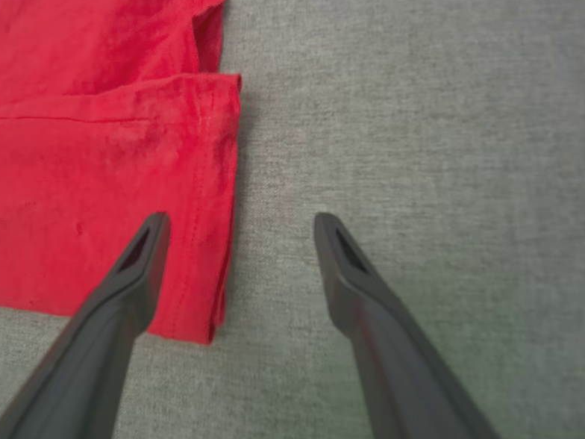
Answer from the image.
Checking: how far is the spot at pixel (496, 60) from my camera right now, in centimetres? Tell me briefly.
Close to 14.7 centimeters.
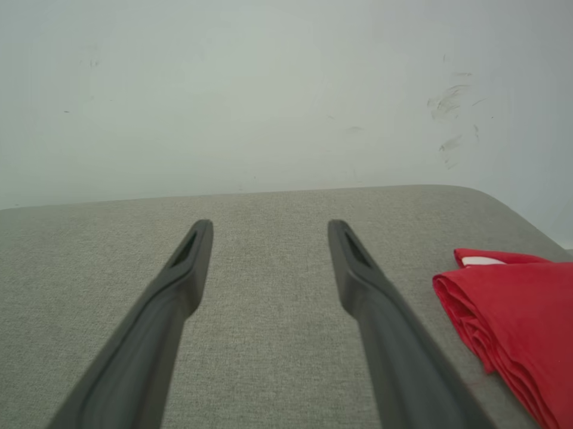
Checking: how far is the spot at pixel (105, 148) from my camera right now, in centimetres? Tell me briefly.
Close to 67.2 centimeters.
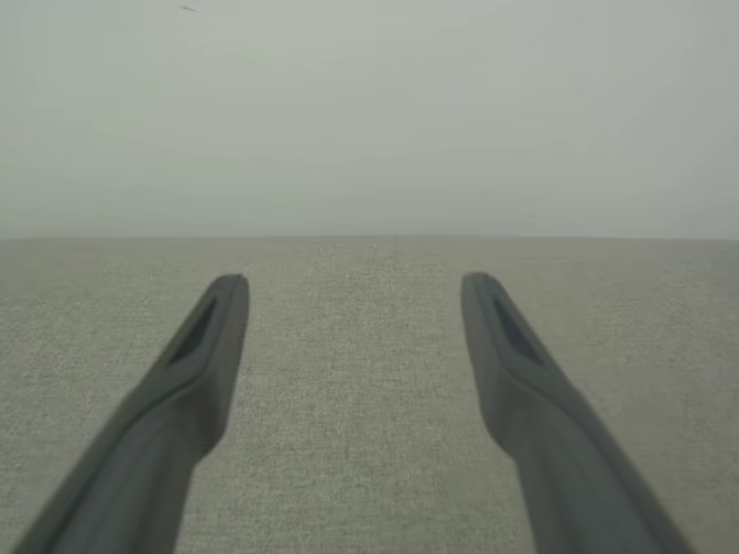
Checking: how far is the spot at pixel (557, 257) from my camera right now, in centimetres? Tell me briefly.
Close to 42.4 centimeters.
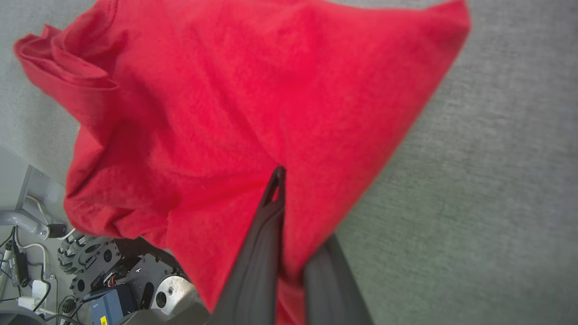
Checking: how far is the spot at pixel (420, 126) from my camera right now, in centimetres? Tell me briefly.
Close to 11.0 centimeters.
